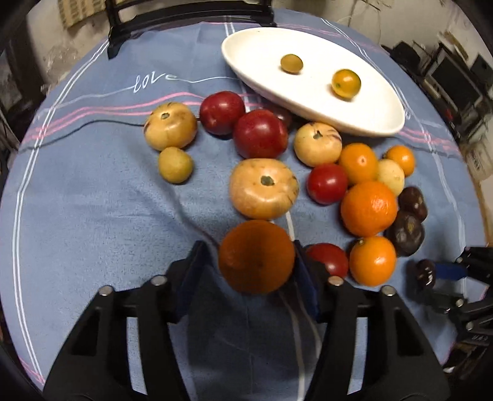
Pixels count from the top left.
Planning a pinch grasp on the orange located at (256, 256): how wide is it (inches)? 1.6 in
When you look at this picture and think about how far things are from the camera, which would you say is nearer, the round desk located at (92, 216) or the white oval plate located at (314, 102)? the round desk
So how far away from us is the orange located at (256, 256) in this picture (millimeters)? 91 mm
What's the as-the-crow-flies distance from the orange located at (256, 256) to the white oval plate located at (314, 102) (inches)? 6.8 in
